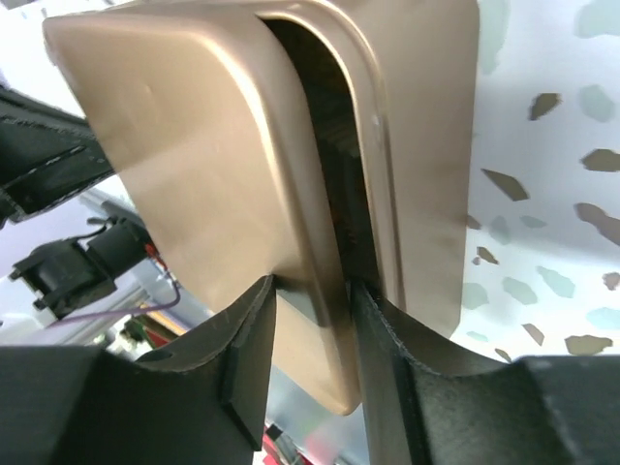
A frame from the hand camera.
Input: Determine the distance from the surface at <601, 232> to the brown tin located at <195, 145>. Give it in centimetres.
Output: 13.5
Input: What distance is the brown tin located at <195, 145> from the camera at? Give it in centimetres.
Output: 12.0
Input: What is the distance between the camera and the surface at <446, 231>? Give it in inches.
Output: 5.7
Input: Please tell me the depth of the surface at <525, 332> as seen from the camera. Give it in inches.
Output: 6.9
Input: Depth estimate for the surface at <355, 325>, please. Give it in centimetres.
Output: 13.8
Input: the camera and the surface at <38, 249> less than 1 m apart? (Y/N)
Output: Y.
